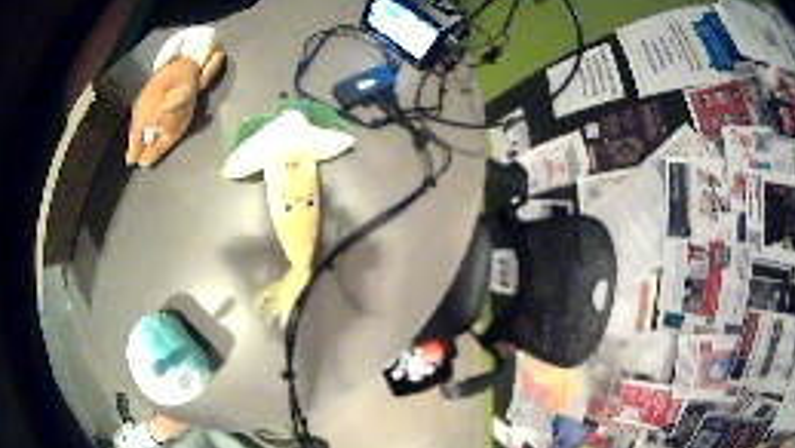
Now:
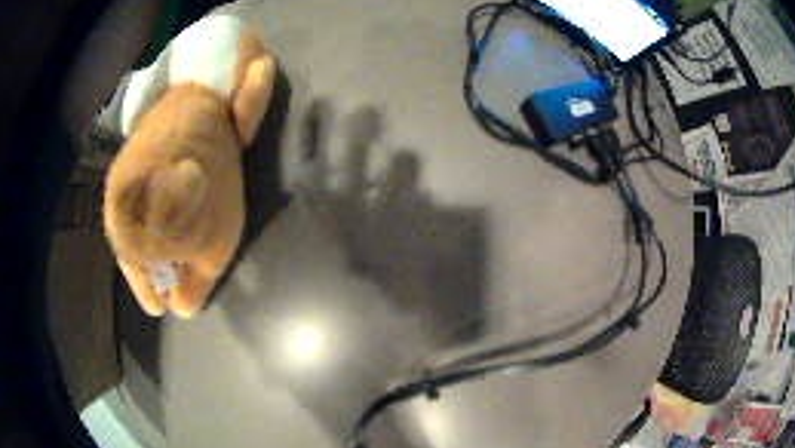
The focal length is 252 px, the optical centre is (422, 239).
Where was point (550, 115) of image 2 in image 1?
[335, 85]
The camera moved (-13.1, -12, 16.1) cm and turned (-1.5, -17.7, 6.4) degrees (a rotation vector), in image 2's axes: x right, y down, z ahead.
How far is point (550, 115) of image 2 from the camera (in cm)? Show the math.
Same point in image 1: (335, 85)
Lens distortion: too large to triangulate
Depth by eye ~ 13.7 cm
